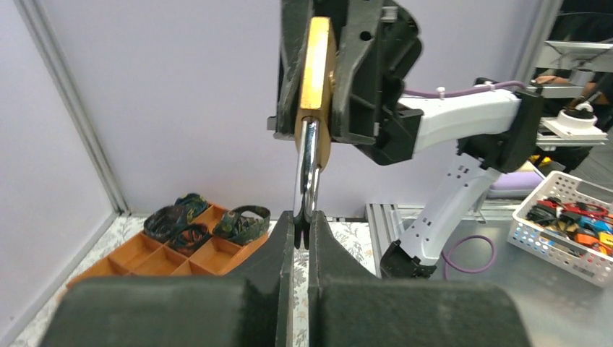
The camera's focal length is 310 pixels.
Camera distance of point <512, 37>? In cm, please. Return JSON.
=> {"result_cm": 63.2}
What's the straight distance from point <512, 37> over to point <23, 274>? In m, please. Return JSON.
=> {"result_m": 1.124}
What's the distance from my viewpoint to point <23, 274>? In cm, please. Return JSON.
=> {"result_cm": 64.0}
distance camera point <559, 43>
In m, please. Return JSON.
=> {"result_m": 0.730}
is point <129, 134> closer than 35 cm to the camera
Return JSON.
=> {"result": false}
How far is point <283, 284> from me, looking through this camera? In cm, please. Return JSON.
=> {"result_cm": 6.4}
